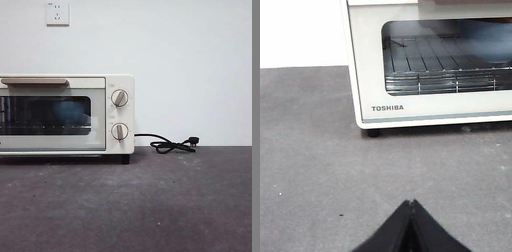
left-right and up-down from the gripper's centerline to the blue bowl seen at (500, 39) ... Right by 102 mm, up by 76 mm.
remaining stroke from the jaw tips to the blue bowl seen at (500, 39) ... 249 mm.
